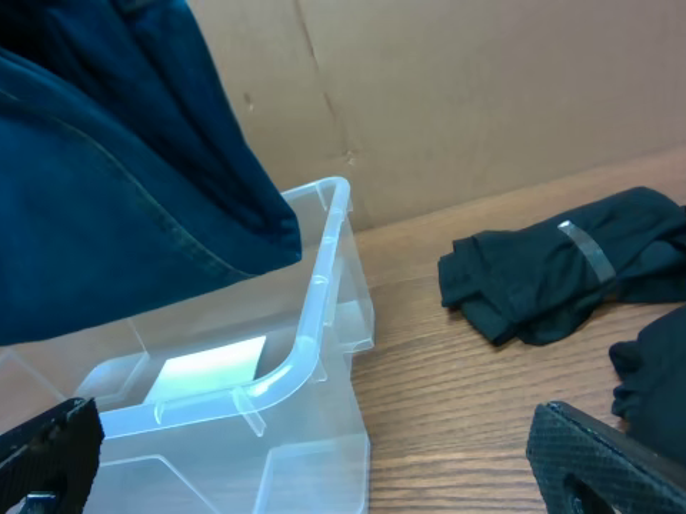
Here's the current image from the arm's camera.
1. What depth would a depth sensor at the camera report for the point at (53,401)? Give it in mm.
474 mm.
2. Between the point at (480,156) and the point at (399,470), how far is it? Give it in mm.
416 mm.
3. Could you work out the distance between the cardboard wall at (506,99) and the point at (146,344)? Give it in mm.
512 mm.
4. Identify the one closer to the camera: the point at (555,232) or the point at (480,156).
The point at (555,232).
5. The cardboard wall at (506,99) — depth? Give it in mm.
556 mm.
